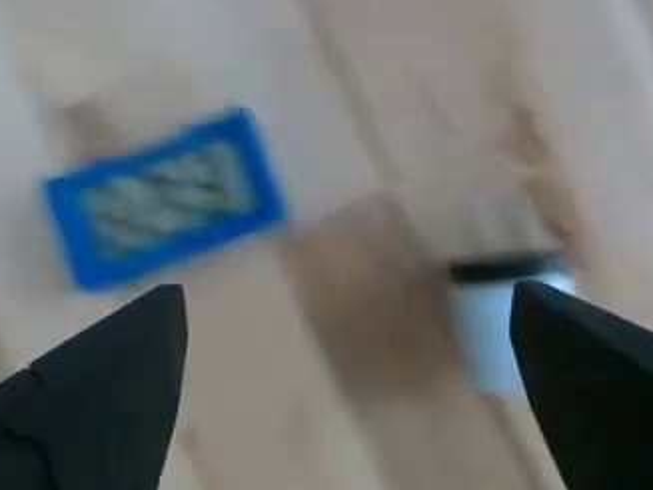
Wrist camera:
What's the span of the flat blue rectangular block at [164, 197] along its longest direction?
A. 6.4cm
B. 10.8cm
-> A
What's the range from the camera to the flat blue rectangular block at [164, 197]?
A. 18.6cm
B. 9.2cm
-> A
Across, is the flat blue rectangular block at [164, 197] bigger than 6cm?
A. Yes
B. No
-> B
